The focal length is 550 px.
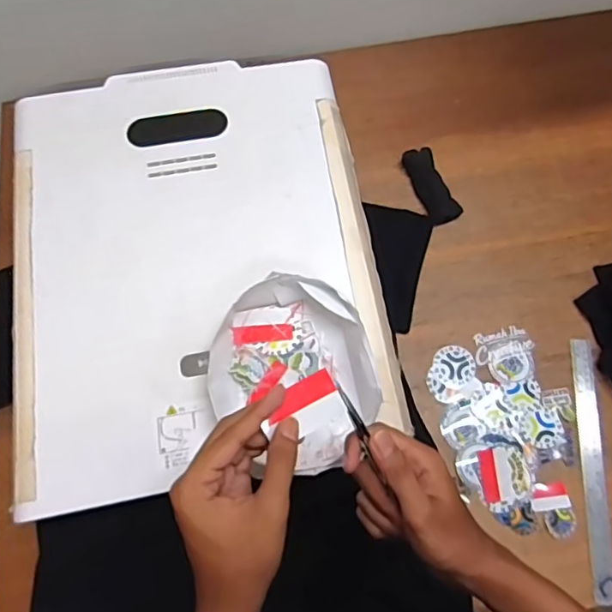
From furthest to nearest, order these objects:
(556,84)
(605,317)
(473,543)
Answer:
1. (556,84)
2. (605,317)
3. (473,543)

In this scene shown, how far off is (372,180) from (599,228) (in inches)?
14.11

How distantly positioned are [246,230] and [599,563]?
0.597m

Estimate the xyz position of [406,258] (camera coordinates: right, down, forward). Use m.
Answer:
(0.152, -0.073, 0.814)

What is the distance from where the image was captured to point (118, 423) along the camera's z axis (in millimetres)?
595

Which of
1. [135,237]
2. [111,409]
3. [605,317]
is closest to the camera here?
[111,409]

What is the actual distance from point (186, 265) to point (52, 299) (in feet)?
0.486

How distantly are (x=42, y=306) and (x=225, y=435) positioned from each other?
34.5 cm

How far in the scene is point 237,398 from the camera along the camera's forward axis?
1.920 ft

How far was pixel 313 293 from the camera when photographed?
1.889 ft

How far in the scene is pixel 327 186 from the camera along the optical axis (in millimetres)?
659

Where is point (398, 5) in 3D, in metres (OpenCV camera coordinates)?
(0.170, -0.554, 0.972)

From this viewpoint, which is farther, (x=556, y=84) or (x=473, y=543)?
(x=556, y=84)

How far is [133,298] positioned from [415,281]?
39.5 cm

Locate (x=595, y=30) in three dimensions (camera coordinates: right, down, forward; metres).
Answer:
(0.507, -0.484, 0.903)

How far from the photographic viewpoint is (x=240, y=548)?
36.9cm

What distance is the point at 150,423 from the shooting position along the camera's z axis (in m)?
0.591

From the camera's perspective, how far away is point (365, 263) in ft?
2.098

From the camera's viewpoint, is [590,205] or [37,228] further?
[590,205]

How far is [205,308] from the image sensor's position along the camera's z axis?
2.065 feet

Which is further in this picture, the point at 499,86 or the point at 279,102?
the point at 499,86

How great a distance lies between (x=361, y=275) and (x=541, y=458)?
0.354 metres

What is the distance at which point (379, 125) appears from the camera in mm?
896
